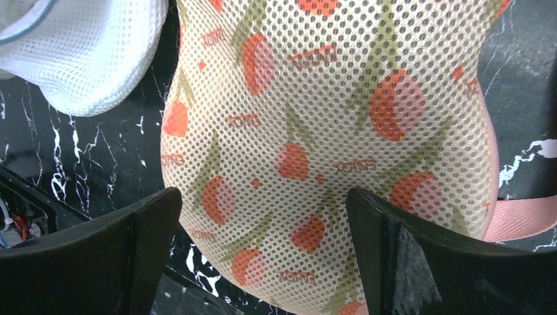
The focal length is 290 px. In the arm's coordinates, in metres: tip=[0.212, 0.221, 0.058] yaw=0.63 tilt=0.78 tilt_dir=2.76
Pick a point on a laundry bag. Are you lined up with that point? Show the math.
Laundry bag: pixel (326, 104)
Spot straight below the gripper: (267, 190)
Offset right in the image: about 0.033 m
Offset up in the image: about 0.047 m
Image right, in the arm's axes = (cos(yaw), sin(yaw)) = (cos(0.63), sin(0.63)) = (0.808, 0.589)
Image up, in the arm's axes = (-sin(yaw), cos(yaw)) = (-0.589, 0.808)
Move = offset right * image right + offset up * image up = 0.033 * (0.808, 0.589) + 0.047 * (-0.589, 0.808) = (-0.001, 0.057) m
Goal = tip + move = (0.212, 0.221) + (-0.001, 0.057) = (0.211, 0.278) m
Distance to move = sqrt((-0.001)^2 + 0.057^2) = 0.057 m
Lined up (within 0.02 m)? 0.057 >= 0.02, so no
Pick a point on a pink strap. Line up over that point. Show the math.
Pink strap: pixel (525, 216)
Spot straight below the gripper: (267, 190)
Offset right in the image: about 0.120 m
Offset up in the image: about -0.006 m
Image right, in the arm's axes = (cos(yaw), sin(yaw)) = (cos(0.63), sin(0.63)) = (0.808, 0.589)
Image up, in the arm's axes = (-sin(yaw), cos(yaw)) = (-0.589, 0.808)
Move = offset right * image right + offset up * image up = 0.120 * (0.808, 0.589) + (-0.006) * (-0.589, 0.808) = (0.100, 0.066) m
Goal = tip + move = (0.212, 0.221) + (0.100, 0.066) = (0.312, 0.287) m
Distance to move = sqrt(0.100^2 + 0.066^2) = 0.120 m
Lined up before the move (within 0.02 m)? 0.120 >= 0.02, so no
